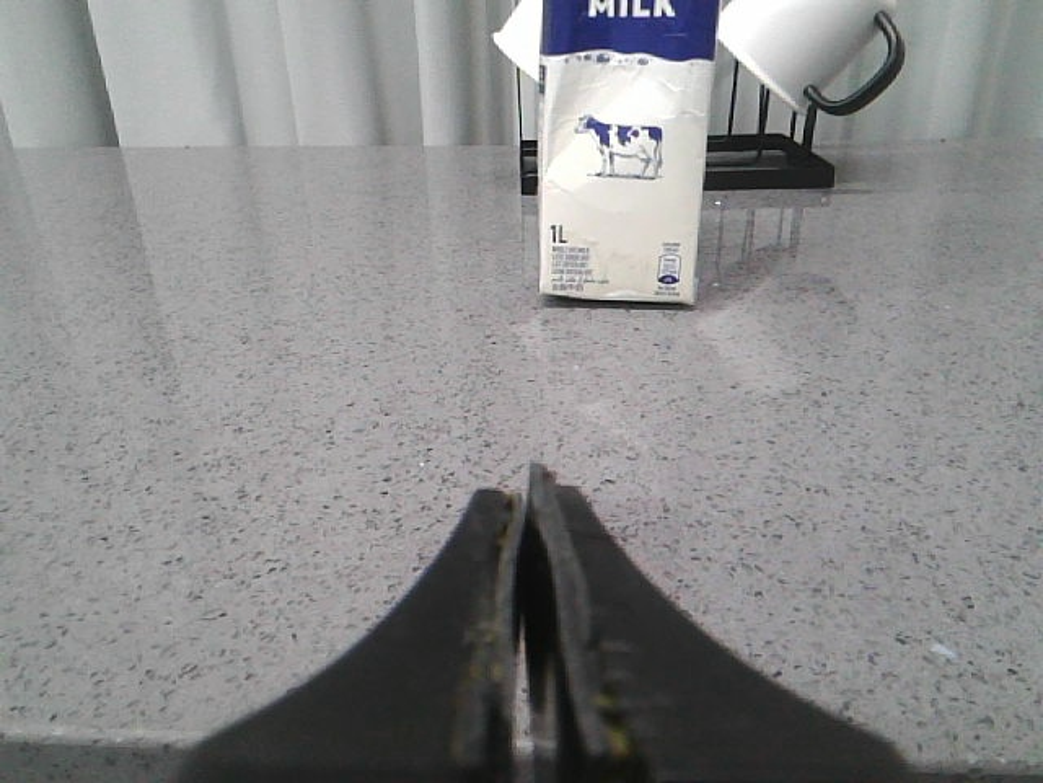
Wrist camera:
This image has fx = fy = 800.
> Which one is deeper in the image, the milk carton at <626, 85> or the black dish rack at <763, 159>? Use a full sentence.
Between the black dish rack at <763, 159> and the milk carton at <626, 85>, the greater distance from the camera belongs to the black dish rack.
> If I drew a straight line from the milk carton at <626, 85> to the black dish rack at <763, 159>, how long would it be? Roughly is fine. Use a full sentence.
In the real scene, the milk carton at <626, 85> and the black dish rack at <763, 159> are separated by 339 mm, point to point.
